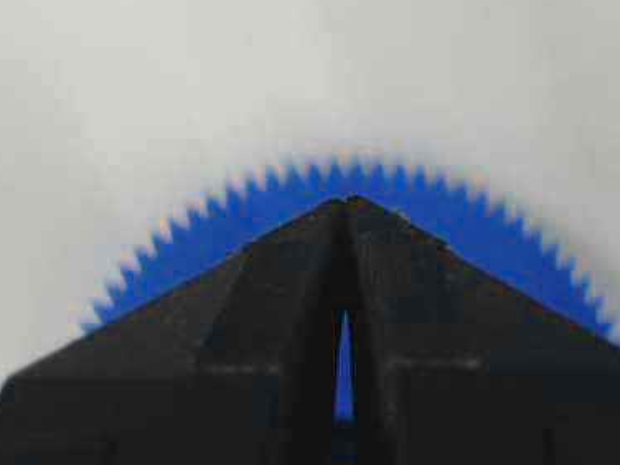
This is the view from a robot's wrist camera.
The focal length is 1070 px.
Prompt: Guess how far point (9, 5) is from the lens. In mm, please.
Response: Point (9, 5) sits about 296 millimeters away.

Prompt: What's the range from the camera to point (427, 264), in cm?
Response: 11.0 centimeters, roughly.

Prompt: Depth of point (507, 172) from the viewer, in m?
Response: Close to 0.255 meters.

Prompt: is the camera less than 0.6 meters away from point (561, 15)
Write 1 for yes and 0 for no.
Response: 1

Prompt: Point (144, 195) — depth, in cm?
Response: Its depth is about 27.1 centimeters.

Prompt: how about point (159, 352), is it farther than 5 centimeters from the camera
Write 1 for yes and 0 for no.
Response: 1

